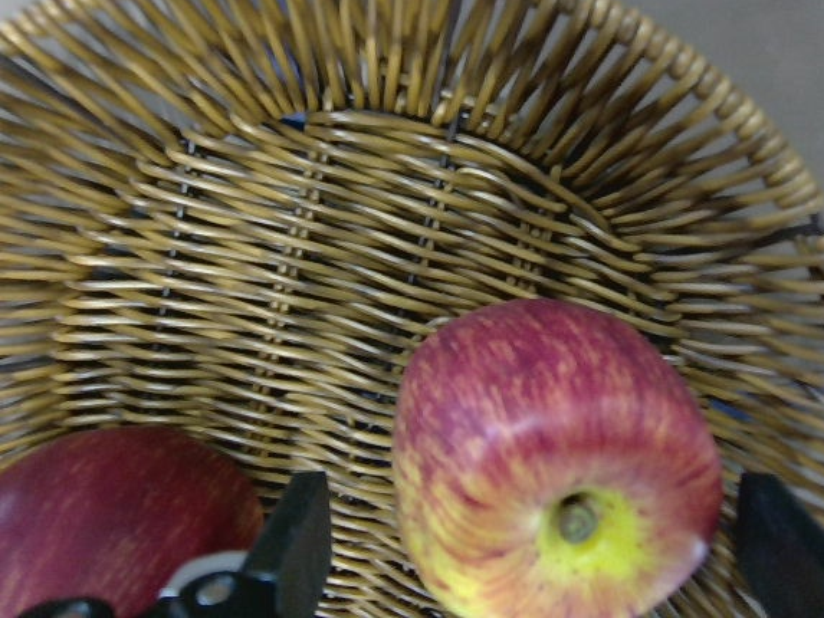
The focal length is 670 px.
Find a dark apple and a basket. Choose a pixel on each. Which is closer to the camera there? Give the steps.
Dark apple: at (557, 470), depth ≈ 13.5 cm
Basket: at (292, 147), depth ≈ 18.8 cm
Compare the depths: 13.5 < 18.8
Closer: dark apple
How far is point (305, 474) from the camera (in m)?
0.14
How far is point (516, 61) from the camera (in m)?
0.16
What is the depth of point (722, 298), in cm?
18.3
